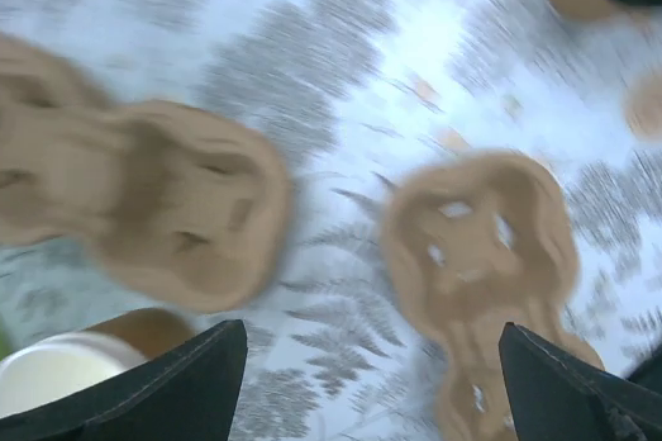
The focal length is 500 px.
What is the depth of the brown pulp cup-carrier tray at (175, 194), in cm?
27.4
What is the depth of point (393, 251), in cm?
28.1
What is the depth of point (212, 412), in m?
0.123
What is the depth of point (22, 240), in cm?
26.7
